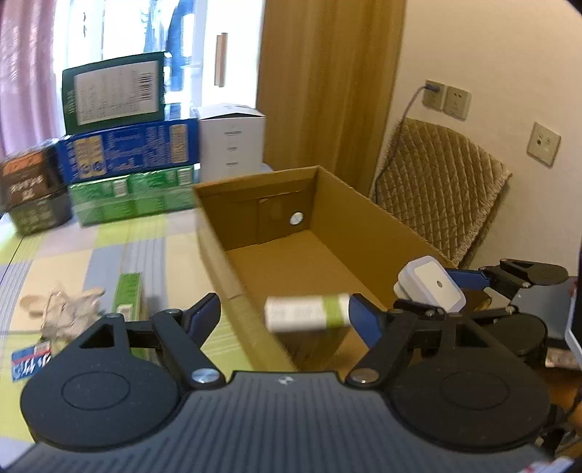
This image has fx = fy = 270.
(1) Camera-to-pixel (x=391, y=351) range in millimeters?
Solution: Looks like 70 mm.
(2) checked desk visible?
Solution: Yes
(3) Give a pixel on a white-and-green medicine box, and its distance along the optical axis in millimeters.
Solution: (x=307, y=313), 203 mm
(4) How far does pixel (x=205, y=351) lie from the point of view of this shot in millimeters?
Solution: Its depth is about 293 mm.
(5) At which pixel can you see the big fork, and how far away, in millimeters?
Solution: This image doesn't seem to have a big fork in it.
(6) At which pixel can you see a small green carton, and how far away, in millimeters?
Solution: (x=125, y=298), 259 mm
